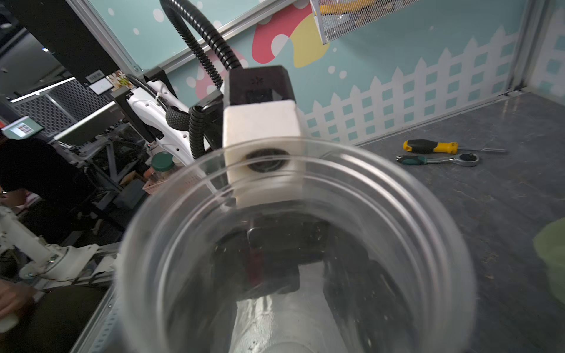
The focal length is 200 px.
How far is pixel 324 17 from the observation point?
0.388 m

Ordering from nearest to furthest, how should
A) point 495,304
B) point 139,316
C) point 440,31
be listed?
point 139,316, point 495,304, point 440,31

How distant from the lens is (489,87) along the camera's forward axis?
588 mm

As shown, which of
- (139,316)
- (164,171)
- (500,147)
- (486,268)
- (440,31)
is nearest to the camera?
(139,316)

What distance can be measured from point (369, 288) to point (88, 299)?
35.72 inches

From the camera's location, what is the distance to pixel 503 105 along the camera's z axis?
507mm

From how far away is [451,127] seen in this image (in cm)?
52.6

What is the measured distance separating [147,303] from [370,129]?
74.1cm

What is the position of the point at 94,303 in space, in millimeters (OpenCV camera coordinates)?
(-583, 392, 625)

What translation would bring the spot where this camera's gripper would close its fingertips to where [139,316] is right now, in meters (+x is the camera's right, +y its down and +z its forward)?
(-0.047, -0.005, -0.030)

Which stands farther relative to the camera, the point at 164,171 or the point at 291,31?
the point at 164,171

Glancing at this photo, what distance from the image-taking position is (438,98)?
0.614 meters

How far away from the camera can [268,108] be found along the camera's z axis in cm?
8.0

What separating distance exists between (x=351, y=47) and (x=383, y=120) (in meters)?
0.250

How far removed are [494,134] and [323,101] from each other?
420mm

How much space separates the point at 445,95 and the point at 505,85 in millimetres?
160

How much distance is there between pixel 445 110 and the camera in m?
0.637

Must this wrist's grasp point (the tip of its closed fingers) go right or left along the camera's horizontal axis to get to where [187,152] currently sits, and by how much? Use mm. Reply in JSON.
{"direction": "left", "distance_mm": 179}

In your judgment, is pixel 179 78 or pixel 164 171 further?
pixel 164 171

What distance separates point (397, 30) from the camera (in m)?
0.514

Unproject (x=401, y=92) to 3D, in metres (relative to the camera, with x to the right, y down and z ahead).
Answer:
(0.382, -0.225, 0.609)

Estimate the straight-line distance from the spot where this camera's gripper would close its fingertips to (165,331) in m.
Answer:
0.048

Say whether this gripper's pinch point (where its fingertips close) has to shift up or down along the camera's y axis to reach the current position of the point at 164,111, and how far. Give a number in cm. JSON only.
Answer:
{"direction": "up", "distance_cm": 14.2}

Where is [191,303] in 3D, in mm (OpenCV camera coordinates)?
(-38, 55, 88)

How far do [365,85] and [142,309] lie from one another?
0.681 metres

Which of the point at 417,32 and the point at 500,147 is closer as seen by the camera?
the point at 500,147

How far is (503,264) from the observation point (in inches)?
12.11
